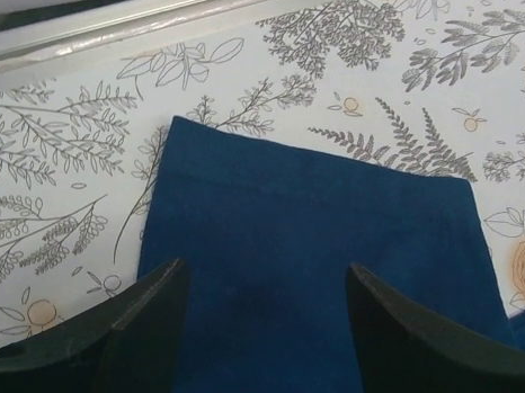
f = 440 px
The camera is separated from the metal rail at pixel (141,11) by 0.21m.
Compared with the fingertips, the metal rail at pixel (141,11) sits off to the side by 0.06m to the left.
